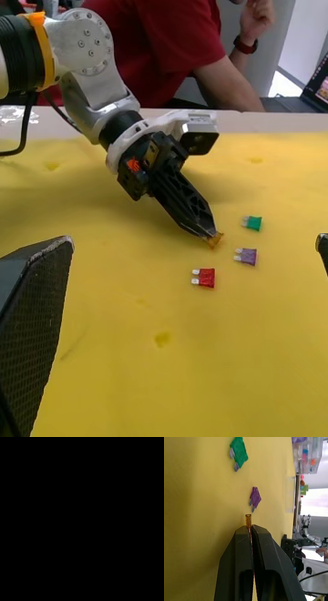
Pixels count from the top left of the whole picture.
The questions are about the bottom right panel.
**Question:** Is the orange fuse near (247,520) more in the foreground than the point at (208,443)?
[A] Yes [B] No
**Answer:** B

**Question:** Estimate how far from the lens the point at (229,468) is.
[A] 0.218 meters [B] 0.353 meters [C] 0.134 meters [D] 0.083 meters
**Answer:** D

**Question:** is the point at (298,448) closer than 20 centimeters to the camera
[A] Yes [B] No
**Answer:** B

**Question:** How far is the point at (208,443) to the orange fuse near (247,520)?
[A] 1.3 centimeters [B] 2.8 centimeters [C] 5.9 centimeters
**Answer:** C

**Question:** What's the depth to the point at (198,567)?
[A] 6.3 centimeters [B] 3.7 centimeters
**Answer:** A

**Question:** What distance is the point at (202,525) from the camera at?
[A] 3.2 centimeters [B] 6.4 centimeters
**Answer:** B

